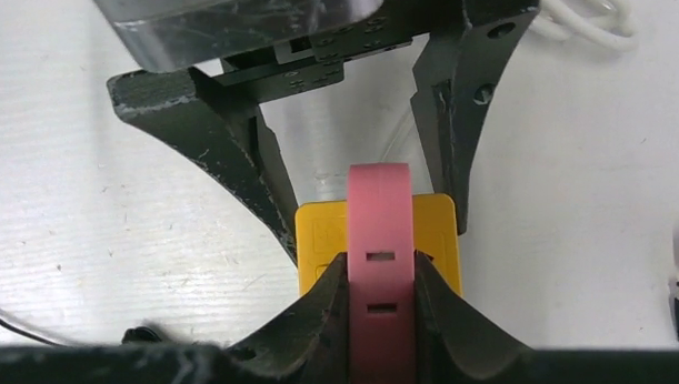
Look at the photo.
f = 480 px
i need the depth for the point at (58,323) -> In this image, the depth of the point at (58,323) is roughly 27.2 cm.
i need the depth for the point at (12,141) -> In this image, the depth of the point at (12,141) is roughly 27.8 cm.
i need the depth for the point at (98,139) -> In this image, the depth of the point at (98,139) is roughly 27.4 cm.
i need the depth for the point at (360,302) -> In this image, the depth of the point at (360,302) is roughly 11.6 cm.
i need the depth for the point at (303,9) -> In this image, the depth of the point at (303,9) is roughly 7.1 cm.
